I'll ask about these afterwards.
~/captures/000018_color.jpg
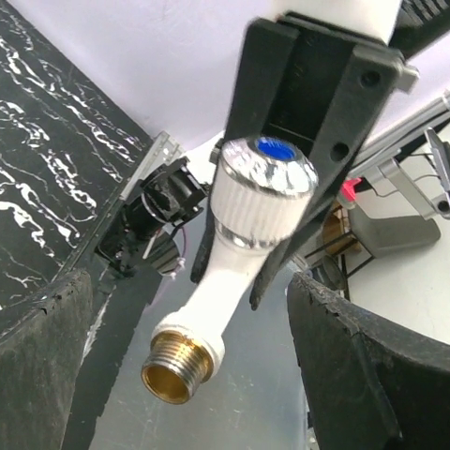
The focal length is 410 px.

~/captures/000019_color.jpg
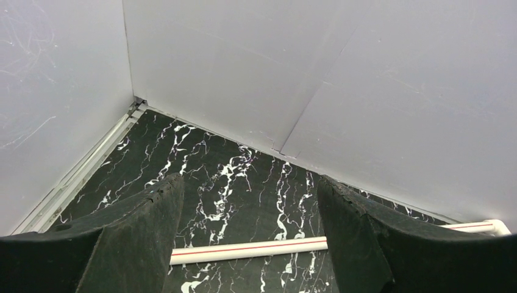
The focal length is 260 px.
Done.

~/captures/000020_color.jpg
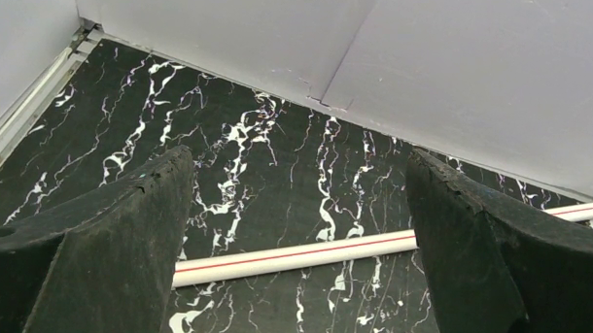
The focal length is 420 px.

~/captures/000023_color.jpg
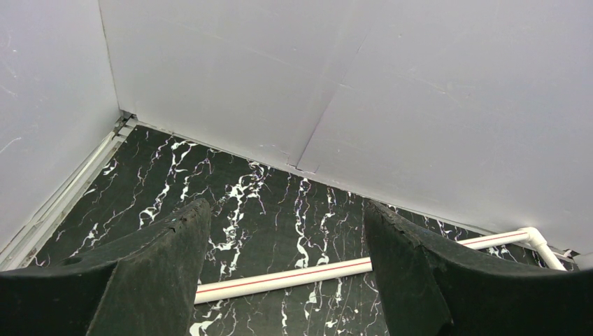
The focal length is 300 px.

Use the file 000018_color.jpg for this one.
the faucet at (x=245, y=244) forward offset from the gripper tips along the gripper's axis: 1.5 cm
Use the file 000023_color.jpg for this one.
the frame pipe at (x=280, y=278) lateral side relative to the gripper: Left
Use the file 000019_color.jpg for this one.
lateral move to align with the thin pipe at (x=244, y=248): Left by 1.5 cm
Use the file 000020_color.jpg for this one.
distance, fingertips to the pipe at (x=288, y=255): 36.5 cm
